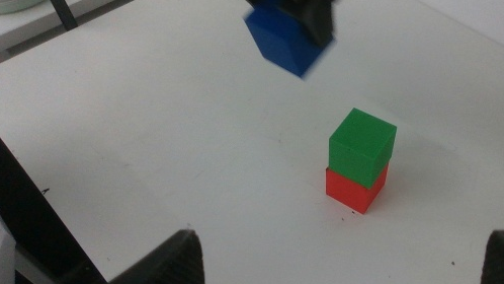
| fingers closest to the green cube located at (362, 143) or the blue cube located at (287, 36) | the blue cube |
| remaining stroke from the jaw tips to the red cube located at (352, 187) | 33 cm |
| the red cube located at (352, 187) side-to-side offset from the gripper axis | right 3 cm |
